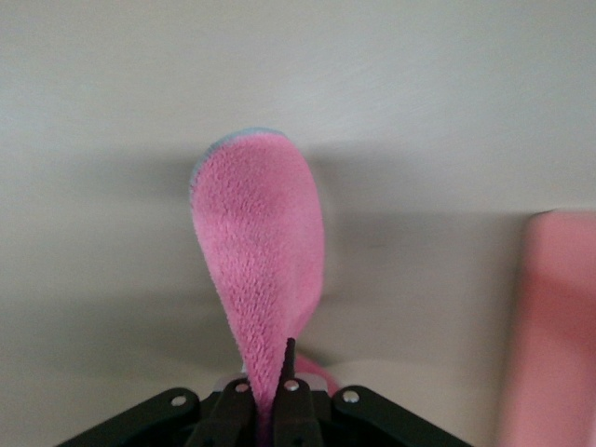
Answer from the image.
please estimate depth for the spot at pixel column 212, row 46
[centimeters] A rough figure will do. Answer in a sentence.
From the lens, the spot at pixel column 212, row 46 is about 25 cm away.

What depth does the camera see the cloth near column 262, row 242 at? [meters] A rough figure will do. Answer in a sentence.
The cloth near column 262, row 242 sits 0.13 m from the camera.

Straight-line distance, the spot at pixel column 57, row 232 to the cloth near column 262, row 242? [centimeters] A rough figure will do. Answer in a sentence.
Going straight from the spot at pixel column 57, row 232 to the cloth near column 262, row 242 covers 24 cm.

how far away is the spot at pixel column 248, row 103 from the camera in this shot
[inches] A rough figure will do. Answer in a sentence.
The spot at pixel column 248, row 103 has a depth from the camera of 10 in.

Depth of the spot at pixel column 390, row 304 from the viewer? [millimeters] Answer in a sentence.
The camera is separated from the spot at pixel column 390, row 304 by 290 mm.

